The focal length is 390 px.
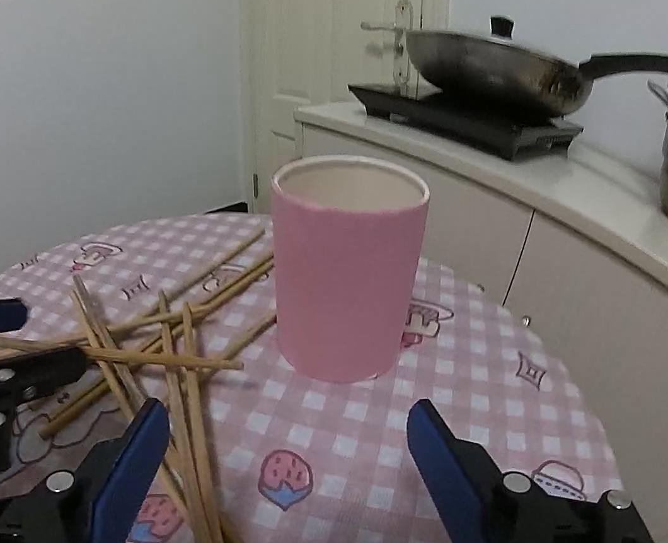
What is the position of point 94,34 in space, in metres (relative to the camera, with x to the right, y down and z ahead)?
(-0.830, -0.901, 1.033)

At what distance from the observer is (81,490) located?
0.061 meters

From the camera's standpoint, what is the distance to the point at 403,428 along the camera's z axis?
197mm

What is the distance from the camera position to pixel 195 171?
1596 millimetres

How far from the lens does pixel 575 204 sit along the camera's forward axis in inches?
13.25

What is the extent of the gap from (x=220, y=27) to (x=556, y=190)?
1504 mm

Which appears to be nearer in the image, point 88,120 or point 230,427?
point 230,427

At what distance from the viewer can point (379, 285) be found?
0.187m

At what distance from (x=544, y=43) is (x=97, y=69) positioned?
4.630 feet

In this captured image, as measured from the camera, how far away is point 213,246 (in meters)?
0.344

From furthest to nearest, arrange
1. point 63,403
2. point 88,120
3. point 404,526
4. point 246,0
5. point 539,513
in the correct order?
point 246,0
point 88,120
point 63,403
point 404,526
point 539,513

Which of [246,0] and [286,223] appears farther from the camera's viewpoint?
[246,0]

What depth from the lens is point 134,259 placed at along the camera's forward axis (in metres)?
0.320

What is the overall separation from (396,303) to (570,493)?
147 millimetres

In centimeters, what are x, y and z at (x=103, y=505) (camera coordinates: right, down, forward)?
(-4.6, 4.8, 5.9)

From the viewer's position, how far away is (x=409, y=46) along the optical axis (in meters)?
0.543

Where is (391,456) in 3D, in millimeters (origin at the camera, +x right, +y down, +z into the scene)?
(31, 93, 182)

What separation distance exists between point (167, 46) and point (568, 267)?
60.26 inches

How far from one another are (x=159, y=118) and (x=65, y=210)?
0.532 meters

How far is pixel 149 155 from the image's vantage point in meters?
1.422

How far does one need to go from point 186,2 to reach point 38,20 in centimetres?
58.2

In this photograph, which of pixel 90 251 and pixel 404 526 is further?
pixel 90 251

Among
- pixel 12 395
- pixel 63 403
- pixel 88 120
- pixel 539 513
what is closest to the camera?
pixel 539 513
